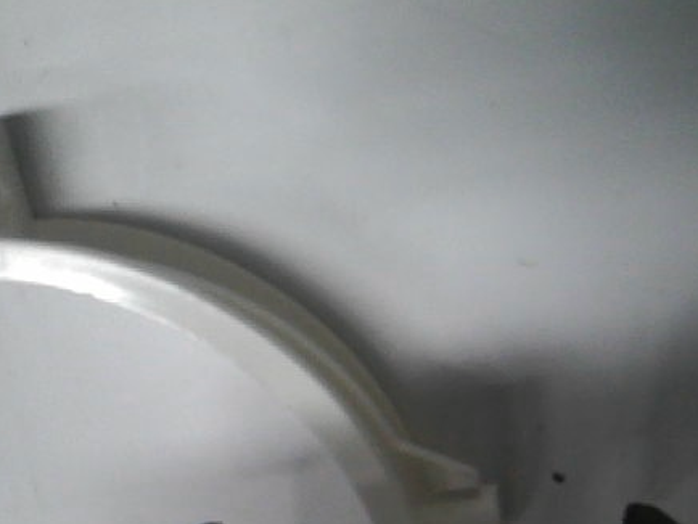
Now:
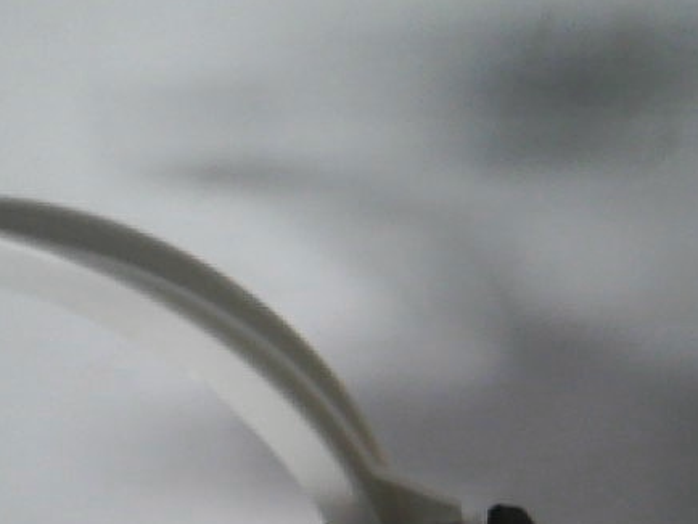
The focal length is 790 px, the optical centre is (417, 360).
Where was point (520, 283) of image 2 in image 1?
out of view
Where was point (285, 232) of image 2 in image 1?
out of view
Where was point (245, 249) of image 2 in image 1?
out of view
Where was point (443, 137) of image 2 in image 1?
out of view
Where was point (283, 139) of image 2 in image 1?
out of view
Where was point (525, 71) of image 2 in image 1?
out of view
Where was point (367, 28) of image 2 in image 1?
out of view
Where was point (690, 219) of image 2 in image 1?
out of view
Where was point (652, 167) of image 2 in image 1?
out of view
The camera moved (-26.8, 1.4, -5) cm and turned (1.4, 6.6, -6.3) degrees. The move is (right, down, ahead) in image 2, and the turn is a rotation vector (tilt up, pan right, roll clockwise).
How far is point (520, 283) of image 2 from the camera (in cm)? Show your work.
Match in image 1: out of view, so can't triangulate
Depth by eye ≈ 17.7 cm
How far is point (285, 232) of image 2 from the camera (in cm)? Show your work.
Match in image 1: out of view, so can't triangulate
Depth by eye ≈ 17.4 cm
